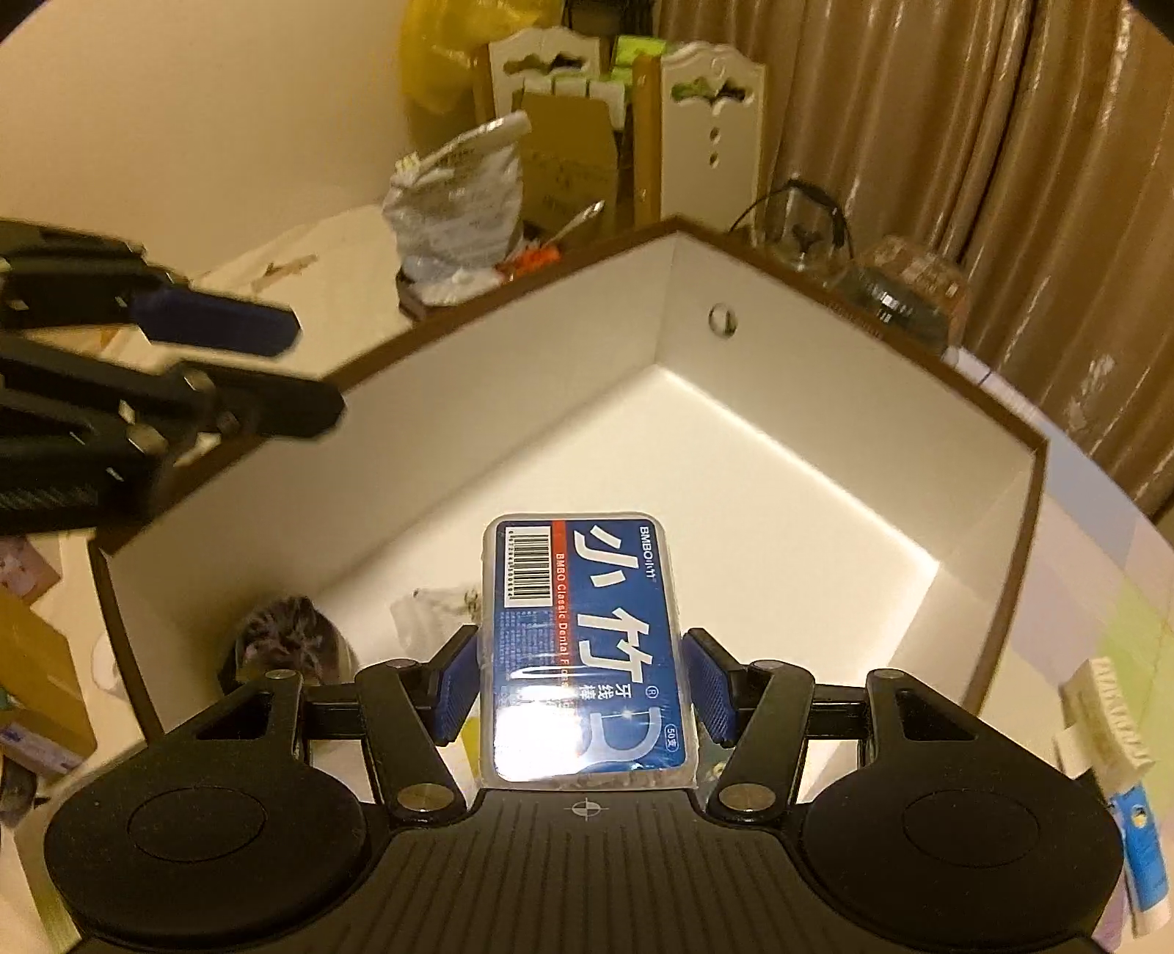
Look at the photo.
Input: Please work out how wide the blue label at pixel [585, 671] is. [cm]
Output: I'd estimate 4.1 centimetres.
